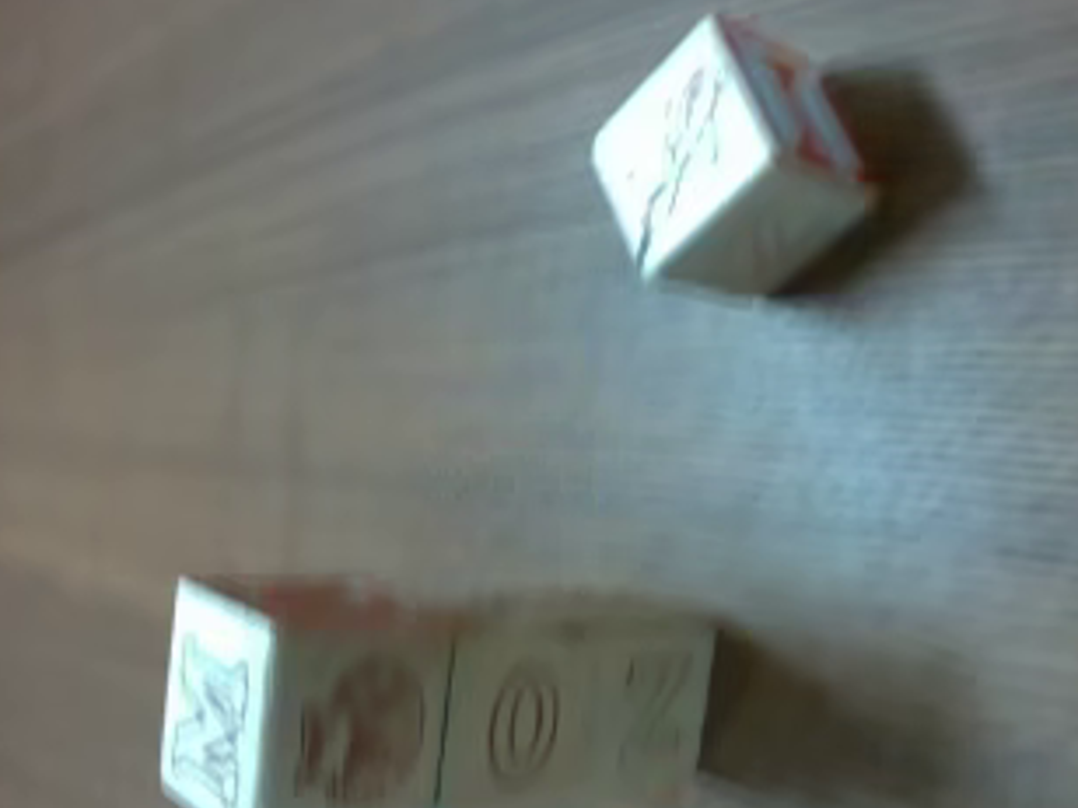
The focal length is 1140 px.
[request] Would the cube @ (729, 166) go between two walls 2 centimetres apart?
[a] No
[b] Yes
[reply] [a] No
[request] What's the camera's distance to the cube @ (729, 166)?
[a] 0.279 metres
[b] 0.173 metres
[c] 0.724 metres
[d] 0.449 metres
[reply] [b] 0.173 metres
